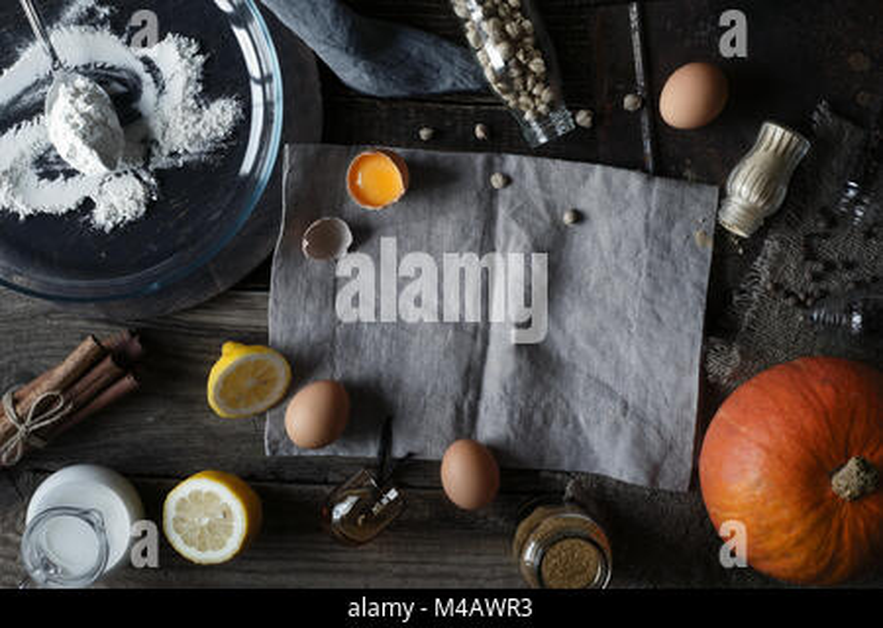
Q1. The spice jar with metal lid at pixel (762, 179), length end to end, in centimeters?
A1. 8.8 centimetres

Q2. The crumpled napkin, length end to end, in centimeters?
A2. 32.5 centimetres

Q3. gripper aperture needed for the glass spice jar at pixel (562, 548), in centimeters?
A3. 7.4 centimetres

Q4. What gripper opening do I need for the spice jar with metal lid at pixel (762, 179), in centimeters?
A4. 4.2 centimetres

